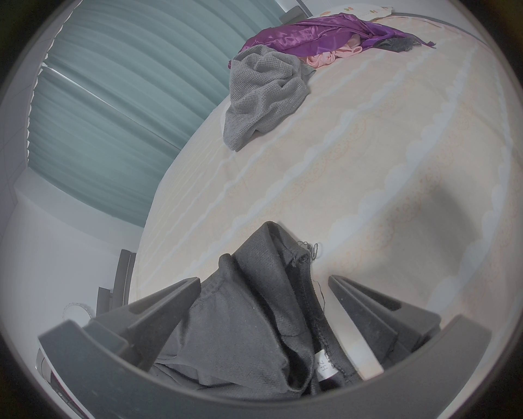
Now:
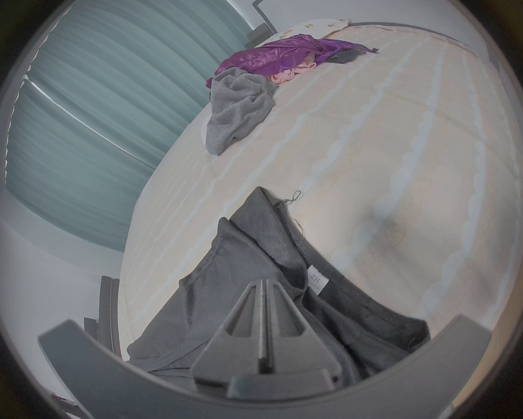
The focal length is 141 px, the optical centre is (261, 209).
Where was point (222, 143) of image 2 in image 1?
[240, 137]
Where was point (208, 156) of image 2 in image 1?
[226, 149]
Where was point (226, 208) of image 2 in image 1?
[235, 227]
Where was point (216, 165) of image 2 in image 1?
[232, 164]
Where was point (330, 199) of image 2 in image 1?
[377, 265]
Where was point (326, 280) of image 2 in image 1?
[334, 371]
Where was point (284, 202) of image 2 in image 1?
[307, 251]
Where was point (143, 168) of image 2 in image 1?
[170, 149]
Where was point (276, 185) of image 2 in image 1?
[301, 216]
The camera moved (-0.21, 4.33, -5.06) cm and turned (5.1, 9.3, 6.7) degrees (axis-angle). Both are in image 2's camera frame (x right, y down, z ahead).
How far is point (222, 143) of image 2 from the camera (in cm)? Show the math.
Match in image 1: (240, 137)
Lens distortion: too large to triangulate
Depth ≈ 26.7 cm
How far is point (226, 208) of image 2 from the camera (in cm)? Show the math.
Match in image 1: (235, 227)
Lens distortion: small
With the camera's turn undone = (235, 227) rotated by (-5.1, -9.3, -6.7) degrees = (213, 246)
Parallax in y = 246 - 208 = 38 px
Pixels from centre = 246 - 209 = 37 px
Depth = (focal length · move down - pixels from centre · move ahead) / parallax = (141 · 4.33 - 37 · (-5.06)) / 38 = (610.53 - (-187.22)) / 38 = 797.75 / 38 = 21.0 cm
